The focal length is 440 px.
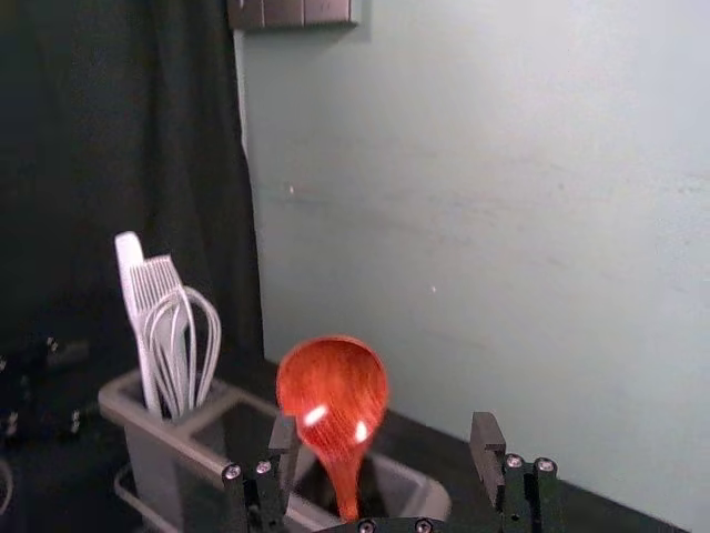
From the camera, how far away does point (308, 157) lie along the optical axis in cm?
85.6

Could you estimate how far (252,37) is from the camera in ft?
2.751

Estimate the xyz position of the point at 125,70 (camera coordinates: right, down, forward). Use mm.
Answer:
(-401, -346, 761)

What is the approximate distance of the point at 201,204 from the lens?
0.912m

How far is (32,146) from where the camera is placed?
704 millimetres

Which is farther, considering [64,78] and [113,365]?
[64,78]

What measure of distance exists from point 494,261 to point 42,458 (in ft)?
2.153

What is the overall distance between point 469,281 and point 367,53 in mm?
425

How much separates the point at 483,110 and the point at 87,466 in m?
0.684

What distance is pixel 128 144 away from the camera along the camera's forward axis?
80.0 cm

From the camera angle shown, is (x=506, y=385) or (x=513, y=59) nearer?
(x=513, y=59)

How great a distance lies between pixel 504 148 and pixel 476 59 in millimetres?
138

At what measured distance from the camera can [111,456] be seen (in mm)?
452

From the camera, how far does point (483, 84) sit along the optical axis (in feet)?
2.154

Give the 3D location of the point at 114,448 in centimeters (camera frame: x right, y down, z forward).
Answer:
(-25.6, 19.3, 46.4)

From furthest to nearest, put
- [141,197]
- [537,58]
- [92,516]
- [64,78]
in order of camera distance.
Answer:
1. [141,197]
2. [64,78]
3. [537,58]
4. [92,516]

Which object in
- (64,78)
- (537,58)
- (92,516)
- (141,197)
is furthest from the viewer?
(141,197)

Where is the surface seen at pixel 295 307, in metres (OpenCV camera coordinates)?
(-0.133, 0.090, 0.993)

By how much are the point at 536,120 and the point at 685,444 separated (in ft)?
1.774

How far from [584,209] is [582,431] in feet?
1.248

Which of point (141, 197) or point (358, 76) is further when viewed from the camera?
point (141, 197)

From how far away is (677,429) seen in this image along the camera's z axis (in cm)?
65.8

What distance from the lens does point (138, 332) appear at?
296 mm
